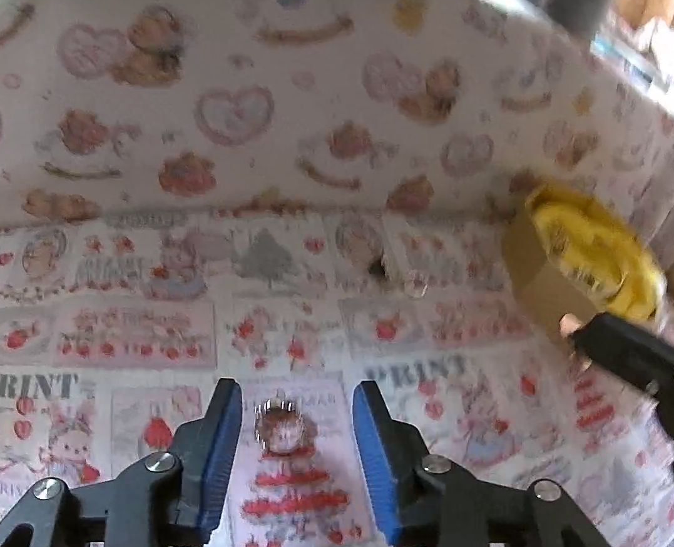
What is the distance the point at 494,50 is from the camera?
0.518ft

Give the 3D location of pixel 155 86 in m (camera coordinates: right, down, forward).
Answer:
(-0.075, -0.081, 0.137)

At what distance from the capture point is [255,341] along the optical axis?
161 millimetres

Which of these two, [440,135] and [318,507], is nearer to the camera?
[318,507]

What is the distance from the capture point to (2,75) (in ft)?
0.329

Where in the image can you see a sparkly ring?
[280,427]

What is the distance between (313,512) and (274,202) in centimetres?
15.9

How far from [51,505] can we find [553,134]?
288 millimetres

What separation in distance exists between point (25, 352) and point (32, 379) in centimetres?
1.5

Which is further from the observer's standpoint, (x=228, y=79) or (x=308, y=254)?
(x=308, y=254)

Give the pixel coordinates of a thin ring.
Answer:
(413, 284)

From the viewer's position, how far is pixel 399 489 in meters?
0.071

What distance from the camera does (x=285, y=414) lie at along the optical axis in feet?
0.473

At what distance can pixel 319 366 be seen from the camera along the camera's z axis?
0.531ft

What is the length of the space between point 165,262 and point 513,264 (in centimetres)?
20.4

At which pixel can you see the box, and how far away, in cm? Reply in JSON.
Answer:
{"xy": [576, 262], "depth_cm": 22.8}

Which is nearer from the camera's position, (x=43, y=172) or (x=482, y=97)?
(x=43, y=172)

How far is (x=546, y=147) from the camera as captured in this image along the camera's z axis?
218mm

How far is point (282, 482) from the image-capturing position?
0.415ft

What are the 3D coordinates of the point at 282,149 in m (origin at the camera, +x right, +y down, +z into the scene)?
(-0.026, -0.062, 0.185)
